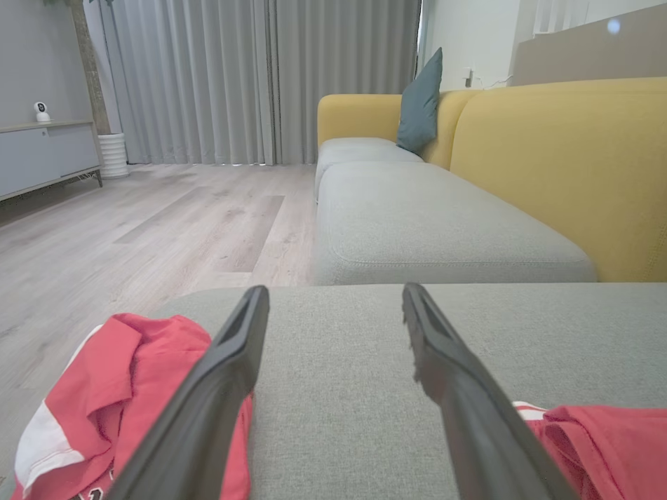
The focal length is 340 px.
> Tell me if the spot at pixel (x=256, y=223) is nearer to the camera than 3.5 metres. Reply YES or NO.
YES
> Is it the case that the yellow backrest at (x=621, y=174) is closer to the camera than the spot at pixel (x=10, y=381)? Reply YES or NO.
YES
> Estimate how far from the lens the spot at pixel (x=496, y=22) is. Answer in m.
Somewhere near 1.845 metres.
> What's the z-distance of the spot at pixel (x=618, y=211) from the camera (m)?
It's about 0.674 metres away.
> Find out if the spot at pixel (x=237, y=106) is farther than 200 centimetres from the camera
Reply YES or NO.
YES
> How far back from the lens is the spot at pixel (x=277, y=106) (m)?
I'd say 3.583 metres.
